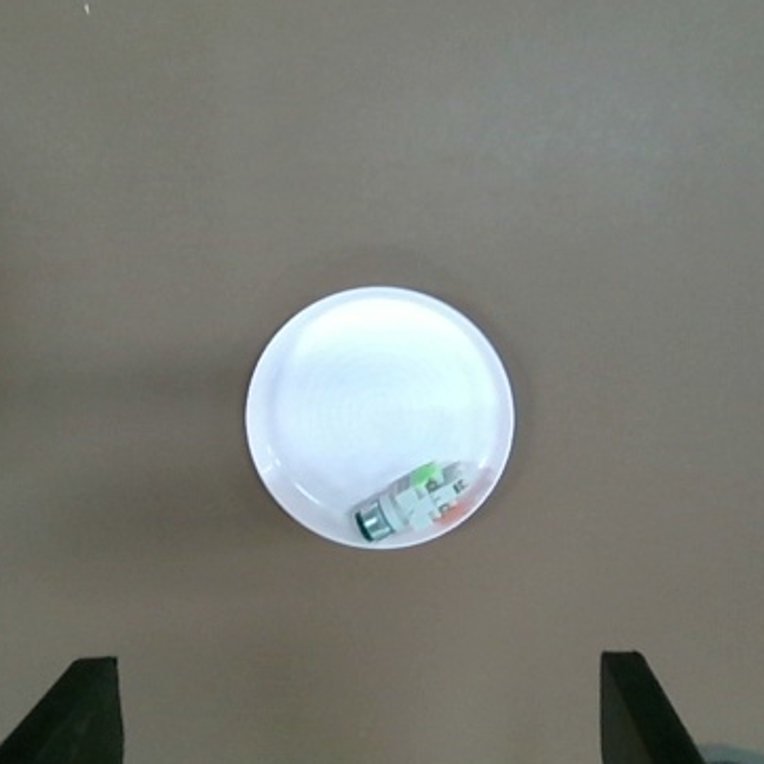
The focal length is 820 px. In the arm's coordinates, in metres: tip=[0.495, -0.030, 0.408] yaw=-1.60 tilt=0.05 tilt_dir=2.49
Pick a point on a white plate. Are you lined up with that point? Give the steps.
White plate: at (378, 385)
Where the gripper would land: (411, 363)
Error right in the picture ≈ -0.023 m
Error up in the picture ≈ -0.015 m
Picture right, in the arm's axes = (cos(yaw), sin(yaw)) = (cos(-1.60), sin(-1.60)) = (-0.029, -1.000)
Picture up, in the arm's axes = (-sin(yaw), cos(yaw)) = (1.000, -0.029)
Move = error right × picture right + error up × picture up = -0.023 × (-0.029, -1.000) + (-0.015) × (1.000, -0.029) = (-0.014, 0.023) m
Target = tip + move = (0.495, -0.030) + (-0.014, 0.023) = (0.481, -0.007) m
Distance to move = √((-0.014)² + 0.023²) = 0.027 m
Lined up (within 0.02 m)? 0.027 ≥ 0.02, so no
